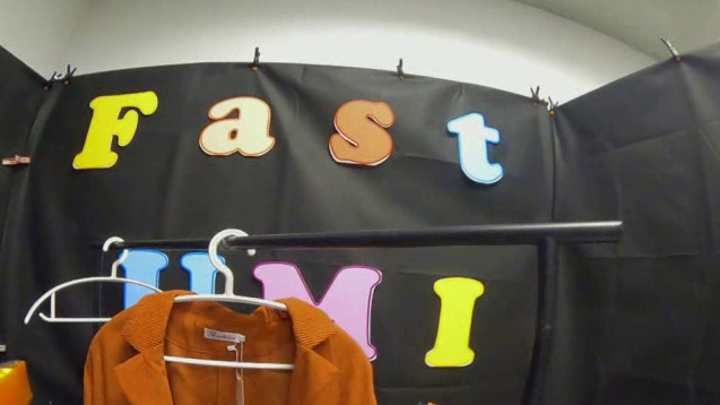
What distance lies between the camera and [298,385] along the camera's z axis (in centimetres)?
38.3

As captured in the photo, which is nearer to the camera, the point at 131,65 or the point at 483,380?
the point at 483,380

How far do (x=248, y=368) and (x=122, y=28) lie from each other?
5.843ft

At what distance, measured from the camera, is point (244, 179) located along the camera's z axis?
1022 millimetres

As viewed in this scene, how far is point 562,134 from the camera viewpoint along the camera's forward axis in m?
1.31

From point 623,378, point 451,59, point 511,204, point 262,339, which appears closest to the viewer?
point 262,339

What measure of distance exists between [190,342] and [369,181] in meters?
0.80

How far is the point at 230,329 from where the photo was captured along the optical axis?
0.42 meters

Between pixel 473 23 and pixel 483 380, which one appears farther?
pixel 473 23

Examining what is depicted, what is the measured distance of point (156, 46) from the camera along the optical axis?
1272 mm

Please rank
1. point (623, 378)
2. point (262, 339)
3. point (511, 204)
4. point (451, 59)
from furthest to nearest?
point (451, 59) > point (511, 204) > point (623, 378) > point (262, 339)

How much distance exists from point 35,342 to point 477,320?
1.38 meters

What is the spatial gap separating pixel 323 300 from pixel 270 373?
0.53 metres

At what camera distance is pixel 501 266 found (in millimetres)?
1071

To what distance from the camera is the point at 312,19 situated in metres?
1.47

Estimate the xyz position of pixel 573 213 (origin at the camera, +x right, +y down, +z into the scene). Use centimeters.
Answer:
(78.6, 1.9, 116.6)

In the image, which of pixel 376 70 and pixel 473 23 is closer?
pixel 376 70

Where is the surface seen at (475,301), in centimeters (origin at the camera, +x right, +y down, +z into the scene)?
(35.5, 32.9, 101.8)

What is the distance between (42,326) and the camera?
2.314ft

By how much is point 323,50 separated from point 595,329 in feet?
4.79

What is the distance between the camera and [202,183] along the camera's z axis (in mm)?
981

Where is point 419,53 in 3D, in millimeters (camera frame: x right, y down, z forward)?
(272, -748, 1462)

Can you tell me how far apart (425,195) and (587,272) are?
617mm
